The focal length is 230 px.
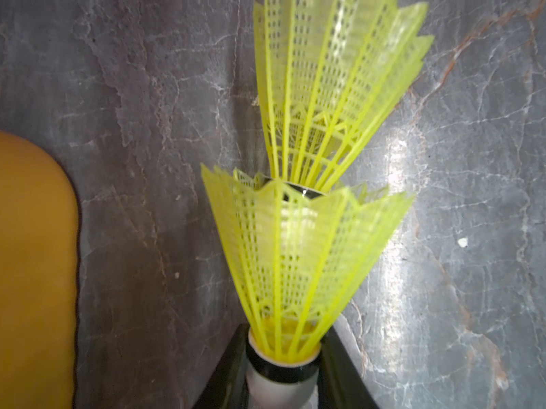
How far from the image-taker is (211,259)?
0.123 metres

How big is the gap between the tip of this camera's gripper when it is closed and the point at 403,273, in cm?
6.8

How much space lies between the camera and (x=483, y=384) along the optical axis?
11.1cm

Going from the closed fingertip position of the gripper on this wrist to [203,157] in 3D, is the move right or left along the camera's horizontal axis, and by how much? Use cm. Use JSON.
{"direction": "left", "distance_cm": 4.1}

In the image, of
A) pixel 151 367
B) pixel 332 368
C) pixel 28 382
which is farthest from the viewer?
pixel 151 367

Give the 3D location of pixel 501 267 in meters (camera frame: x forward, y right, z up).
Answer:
(0.111, 0.115, -0.030)

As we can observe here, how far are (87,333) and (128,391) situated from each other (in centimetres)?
3.6

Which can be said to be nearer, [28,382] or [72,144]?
[28,382]

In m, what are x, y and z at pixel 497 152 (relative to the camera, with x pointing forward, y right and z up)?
(0.111, 0.114, 0.025)

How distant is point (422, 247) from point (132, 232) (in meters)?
0.152

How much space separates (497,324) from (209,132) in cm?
17.4

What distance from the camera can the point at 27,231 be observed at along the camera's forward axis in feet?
0.313

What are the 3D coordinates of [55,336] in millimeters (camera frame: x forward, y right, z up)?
(110, -99, -56)

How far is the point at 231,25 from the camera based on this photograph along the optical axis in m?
0.123

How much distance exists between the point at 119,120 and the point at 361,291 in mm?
154

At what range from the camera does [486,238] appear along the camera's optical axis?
0.366 feet

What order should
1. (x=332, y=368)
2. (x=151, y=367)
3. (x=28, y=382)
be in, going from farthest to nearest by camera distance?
(x=151, y=367), (x=28, y=382), (x=332, y=368)

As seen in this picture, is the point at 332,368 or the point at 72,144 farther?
the point at 72,144

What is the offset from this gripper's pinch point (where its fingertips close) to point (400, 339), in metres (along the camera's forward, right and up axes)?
(0.019, 0.061, -0.015)

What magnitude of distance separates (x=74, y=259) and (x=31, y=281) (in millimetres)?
24

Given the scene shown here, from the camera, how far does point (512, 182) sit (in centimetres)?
11.1

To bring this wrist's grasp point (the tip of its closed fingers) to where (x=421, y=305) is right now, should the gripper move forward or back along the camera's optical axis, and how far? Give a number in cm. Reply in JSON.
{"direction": "forward", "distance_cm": 1.9}

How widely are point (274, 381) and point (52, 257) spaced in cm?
10.9

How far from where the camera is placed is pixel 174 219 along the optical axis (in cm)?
12.5

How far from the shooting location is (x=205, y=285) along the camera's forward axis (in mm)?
123

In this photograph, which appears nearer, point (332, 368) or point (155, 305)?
point (332, 368)

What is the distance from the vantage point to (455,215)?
0.371 feet
